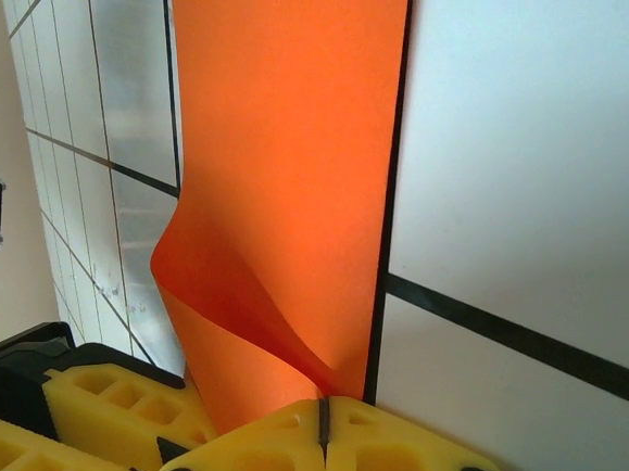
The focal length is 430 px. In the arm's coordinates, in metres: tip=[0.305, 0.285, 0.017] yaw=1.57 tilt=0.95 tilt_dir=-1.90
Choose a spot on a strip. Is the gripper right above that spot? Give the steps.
Strip: pixel (614, 379)
Going straight down, the gripper lands at: (345, 414)
Gap right in the picture ≈ 0.050 m
Gap up in the picture ≈ 0.027 m
Picture right, in the arm's axes = (cos(yaw), sin(yaw)) = (cos(1.57), sin(1.57)) = (0.001, 1.000)
Picture up, in the arm's axes = (-sin(yaw), cos(yaw)) = (-1.000, 0.001)
Move = gap right × picture right + gap up × picture up = 0.050 × (0.001, 1.000) + 0.027 × (-1.000, 0.001) = (-0.027, 0.050) m
Goal = tip + move = (0.305, 0.285) + (-0.027, 0.050) = (0.278, 0.335) m
Distance to move = √((-0.027)² + 0.050²) = 0.057 m
Lined up (within 0.02 m)? 0.057 ≥ 0.02, so no
